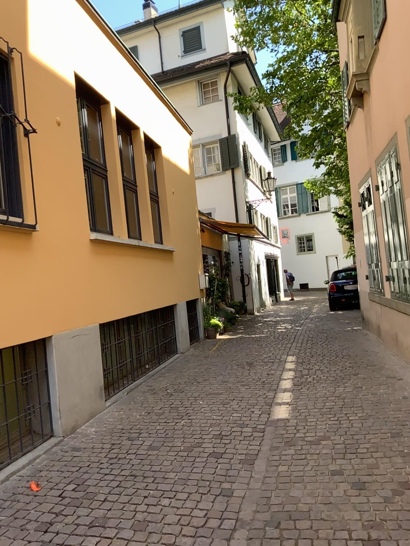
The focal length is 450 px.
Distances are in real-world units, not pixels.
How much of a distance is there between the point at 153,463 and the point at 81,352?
5.60 ft

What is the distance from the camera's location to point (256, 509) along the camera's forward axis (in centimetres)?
289

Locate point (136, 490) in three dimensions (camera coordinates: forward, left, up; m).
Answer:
(3.27, 0.50, -1.58)

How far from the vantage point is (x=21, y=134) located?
14.2 feet

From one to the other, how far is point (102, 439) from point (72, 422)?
22.2 inches

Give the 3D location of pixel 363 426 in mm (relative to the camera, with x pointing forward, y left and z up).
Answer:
(4055, -1401, -1385)

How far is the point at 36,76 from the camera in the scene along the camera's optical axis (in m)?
4.72

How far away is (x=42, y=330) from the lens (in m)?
4.32

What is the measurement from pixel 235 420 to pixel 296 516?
1887 mm

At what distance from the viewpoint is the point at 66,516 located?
117 inches

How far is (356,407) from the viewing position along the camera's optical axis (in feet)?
15.0

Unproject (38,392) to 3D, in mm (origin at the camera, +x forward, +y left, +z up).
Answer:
(4430, 1630, -1180)

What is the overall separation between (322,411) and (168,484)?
6.32 ft

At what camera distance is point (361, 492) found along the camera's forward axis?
2943mm

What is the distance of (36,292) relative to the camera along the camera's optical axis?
4.28 metres

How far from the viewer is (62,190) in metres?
4.97
